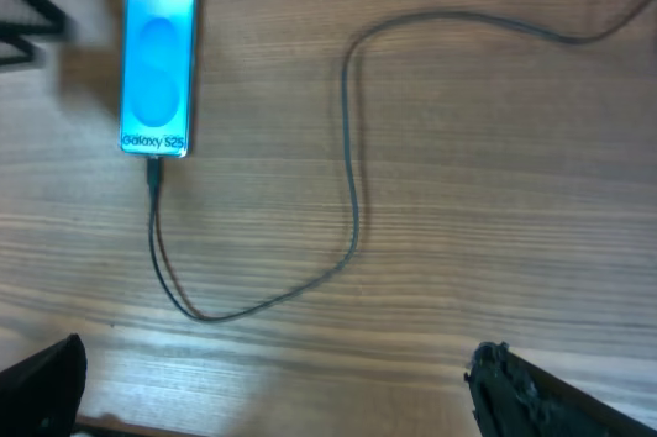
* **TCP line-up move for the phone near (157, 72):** 4.3 inches to the left; 1.5 inches up
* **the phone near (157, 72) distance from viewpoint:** 13.9 inches
